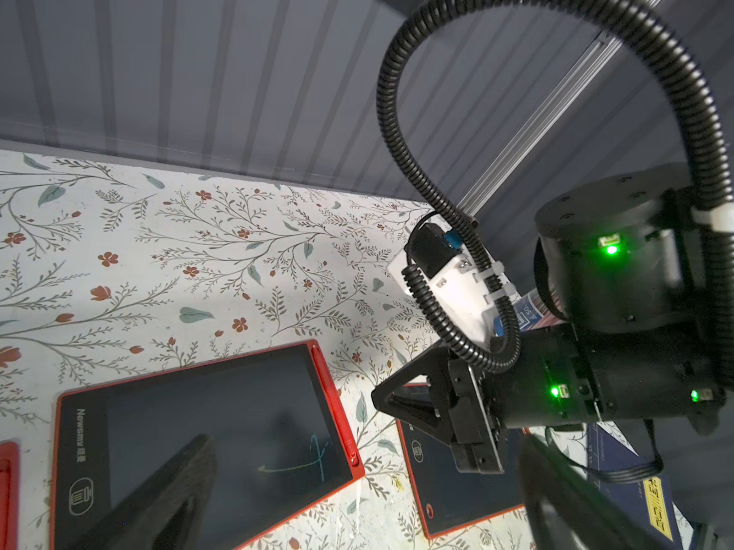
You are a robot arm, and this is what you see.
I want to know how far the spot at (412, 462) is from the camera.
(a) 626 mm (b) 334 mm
(b) 334 mm
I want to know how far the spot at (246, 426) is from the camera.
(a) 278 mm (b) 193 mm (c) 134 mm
(a) 278 mm
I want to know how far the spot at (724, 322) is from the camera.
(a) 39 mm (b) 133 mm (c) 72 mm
(b) 133 mm
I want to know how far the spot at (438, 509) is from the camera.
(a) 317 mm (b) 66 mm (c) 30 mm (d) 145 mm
(a) 317 mm
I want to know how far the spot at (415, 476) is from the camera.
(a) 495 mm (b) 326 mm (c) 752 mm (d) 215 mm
(b) 326 mm
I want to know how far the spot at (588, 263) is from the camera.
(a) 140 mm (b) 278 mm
(a) 140 mm
